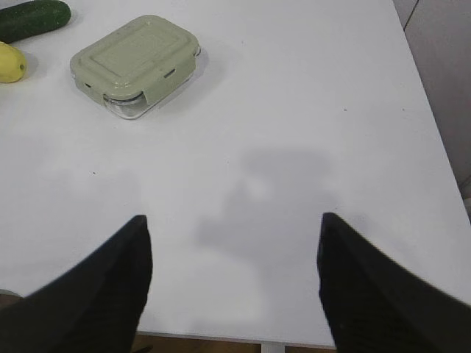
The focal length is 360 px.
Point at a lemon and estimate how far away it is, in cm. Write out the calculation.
Location: (12, 58)
Edges: (13, 47), (13, 81)
Apparent span = 81 - 47 = 34 px
Real span ≈ 4.2 cm
Distance from the camera = focal length · real span / apparent span = 360 · 4.2 / 34 = 44.5 cm
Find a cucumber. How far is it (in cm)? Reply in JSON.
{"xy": [30, 18], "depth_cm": 49.8}
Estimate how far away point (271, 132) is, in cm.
44.4
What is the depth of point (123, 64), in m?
0.412
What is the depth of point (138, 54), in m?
0.422
